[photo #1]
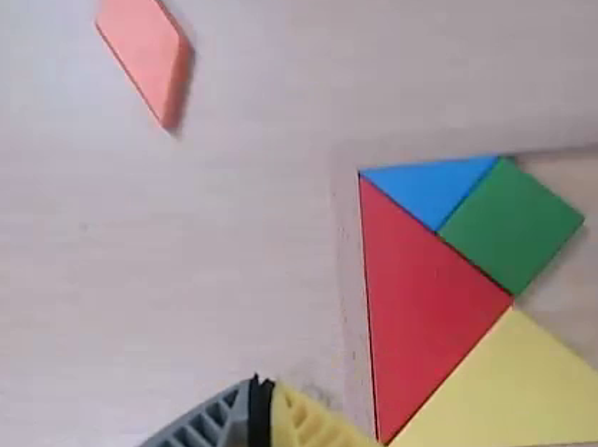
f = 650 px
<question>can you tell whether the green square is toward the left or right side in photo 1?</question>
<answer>Right</answer>
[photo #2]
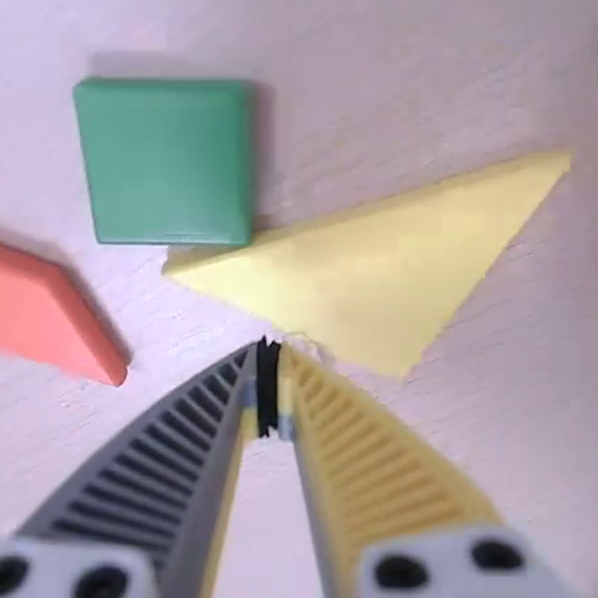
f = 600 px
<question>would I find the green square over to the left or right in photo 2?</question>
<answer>Left</answer>
